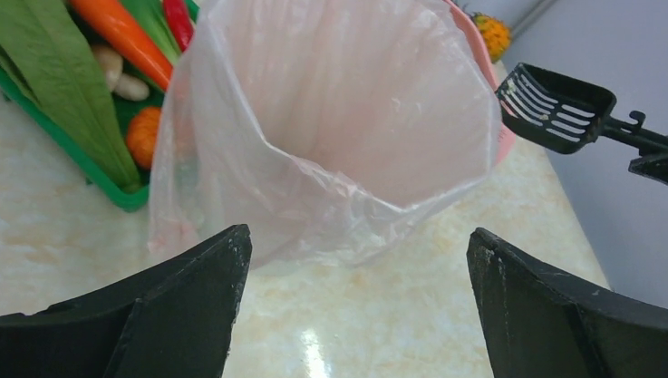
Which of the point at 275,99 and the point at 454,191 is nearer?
the point at 454,191

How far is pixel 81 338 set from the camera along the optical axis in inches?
2.46

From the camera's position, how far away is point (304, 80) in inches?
15.68

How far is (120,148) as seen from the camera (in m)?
0.42

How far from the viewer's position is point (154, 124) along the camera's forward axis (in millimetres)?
436

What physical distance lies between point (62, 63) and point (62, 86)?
2.2cm

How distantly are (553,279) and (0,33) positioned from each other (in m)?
0.46

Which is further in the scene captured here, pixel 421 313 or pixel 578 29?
pixel 578 29

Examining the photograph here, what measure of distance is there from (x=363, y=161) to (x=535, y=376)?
334 mm

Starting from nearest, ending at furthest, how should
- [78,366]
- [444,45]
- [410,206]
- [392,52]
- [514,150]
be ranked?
[78,366], [410,206], [444,45], [392,52], [514,150]

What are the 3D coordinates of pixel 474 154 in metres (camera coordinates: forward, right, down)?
(0.292, 0.107, -0.026)

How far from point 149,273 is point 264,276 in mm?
381

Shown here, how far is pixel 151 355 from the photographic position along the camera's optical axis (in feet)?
0.27

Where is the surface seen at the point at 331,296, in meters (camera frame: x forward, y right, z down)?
(0.494, -0.003, 0.135)

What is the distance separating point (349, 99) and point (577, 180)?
0.70 m

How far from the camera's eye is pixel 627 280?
0.77 m

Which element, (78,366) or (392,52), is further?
(392,52)

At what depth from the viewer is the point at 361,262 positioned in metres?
0.24

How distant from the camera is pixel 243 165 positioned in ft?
0.78

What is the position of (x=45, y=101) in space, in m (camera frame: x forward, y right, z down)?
(0.376, -0.269, -0.081)

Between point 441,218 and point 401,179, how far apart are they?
0.985 feet

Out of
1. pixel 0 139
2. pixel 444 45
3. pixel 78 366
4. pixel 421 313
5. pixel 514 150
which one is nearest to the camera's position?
pixel 78 366

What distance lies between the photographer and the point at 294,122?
0.45 meters
